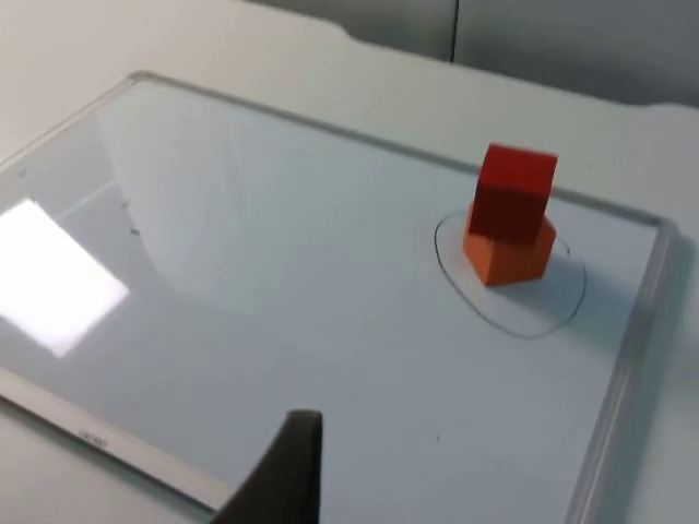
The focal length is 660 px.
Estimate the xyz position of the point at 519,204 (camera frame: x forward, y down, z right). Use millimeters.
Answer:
(454, -52, 116)

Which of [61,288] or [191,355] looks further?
[61,288]

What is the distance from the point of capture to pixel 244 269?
1.765ft

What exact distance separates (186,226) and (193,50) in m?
0.342

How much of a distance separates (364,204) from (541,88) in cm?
29.2

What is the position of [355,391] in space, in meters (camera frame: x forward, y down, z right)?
(0.453, 0.075, 0.005)

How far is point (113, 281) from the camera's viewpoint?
530 millimetres

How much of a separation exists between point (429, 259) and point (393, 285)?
0.043 m

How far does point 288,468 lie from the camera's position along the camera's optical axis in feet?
0.302

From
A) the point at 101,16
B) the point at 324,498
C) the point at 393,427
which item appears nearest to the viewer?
the point at 324,498

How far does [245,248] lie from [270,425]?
0.574 ft

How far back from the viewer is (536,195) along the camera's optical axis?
1.457 ft

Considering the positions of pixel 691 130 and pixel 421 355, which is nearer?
pixel 421 355

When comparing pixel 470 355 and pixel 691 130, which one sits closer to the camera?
pixel 470 355

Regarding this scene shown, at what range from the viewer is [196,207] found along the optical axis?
595mm

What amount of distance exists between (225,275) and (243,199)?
99 millimetres

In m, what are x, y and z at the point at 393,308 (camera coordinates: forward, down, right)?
(0.505, 0.021, 0.034)

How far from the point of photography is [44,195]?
2.002ft

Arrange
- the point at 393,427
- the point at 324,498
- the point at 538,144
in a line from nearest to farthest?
the point at 324,498 → the point at 393,427 → the point at 538,144

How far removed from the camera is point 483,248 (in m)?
0.507

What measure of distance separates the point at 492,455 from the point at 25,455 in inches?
11.60

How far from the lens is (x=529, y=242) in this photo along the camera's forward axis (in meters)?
0.474

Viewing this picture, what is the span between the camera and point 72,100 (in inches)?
28.97
